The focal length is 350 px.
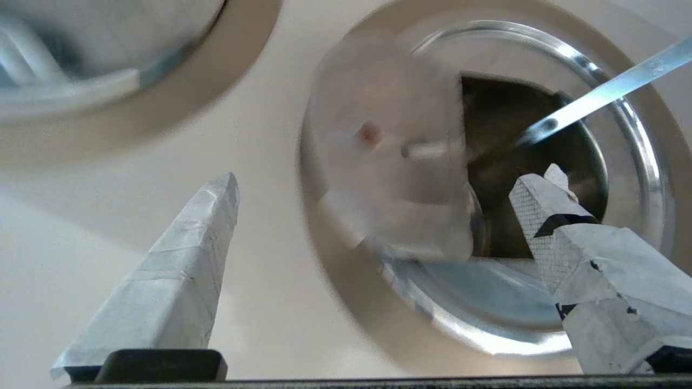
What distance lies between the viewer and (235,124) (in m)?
0.235

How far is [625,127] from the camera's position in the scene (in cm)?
27.0

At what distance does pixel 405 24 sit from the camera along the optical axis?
270 mm

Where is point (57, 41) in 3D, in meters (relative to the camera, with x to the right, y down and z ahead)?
(-0.191, -0.102, 0.226)

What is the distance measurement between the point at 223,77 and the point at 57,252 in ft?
0.484

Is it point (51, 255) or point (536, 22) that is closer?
point (51, 255)

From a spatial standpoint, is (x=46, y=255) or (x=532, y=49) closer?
(x=46, y=255)

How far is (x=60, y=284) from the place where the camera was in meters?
0.194

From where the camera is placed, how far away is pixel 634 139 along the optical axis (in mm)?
269

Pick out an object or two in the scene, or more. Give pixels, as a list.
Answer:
- flat utensil handle (605,92)

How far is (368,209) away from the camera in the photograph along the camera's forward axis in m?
0.223

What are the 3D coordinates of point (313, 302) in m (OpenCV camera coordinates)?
(-0.021, 0.065, 0.210)

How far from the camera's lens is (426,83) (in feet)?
0.835

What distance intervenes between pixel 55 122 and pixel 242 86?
0.390 ft

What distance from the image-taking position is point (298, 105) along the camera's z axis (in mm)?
245

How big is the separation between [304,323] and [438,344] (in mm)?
83

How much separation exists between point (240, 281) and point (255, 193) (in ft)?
0.183
